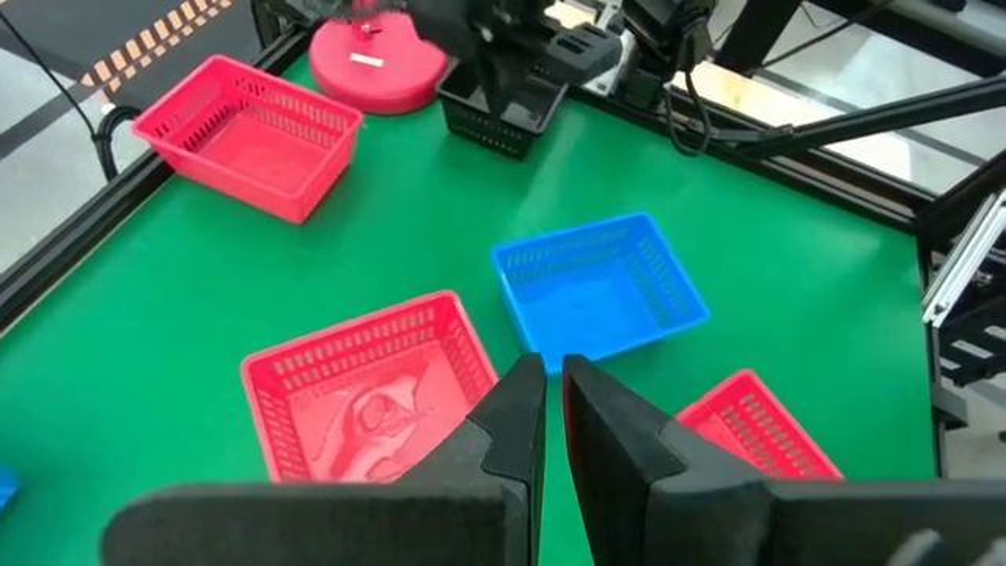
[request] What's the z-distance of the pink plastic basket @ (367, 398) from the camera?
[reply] 0.383 m
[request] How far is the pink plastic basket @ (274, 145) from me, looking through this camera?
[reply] 0.482 m
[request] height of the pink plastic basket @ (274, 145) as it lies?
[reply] 0.053 m
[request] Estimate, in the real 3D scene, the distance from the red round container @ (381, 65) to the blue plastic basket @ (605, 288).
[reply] 0.331 m
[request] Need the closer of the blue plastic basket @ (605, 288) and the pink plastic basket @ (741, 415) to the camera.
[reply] the pink plastic basket
